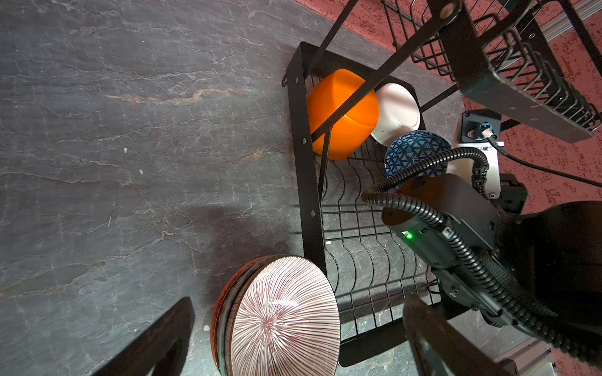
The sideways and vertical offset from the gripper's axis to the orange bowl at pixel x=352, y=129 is 7 cm to the right and 2 cm up.
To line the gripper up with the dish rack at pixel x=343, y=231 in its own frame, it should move 7 cm to the right and 13 cm down.
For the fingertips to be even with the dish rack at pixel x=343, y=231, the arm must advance 21 cm.
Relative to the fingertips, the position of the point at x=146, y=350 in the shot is lower.
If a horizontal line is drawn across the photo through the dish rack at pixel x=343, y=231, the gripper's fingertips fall below it.
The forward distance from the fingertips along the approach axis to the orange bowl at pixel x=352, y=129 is 23 cm.
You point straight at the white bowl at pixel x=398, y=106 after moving 18 cm to the right and 4 cm up.
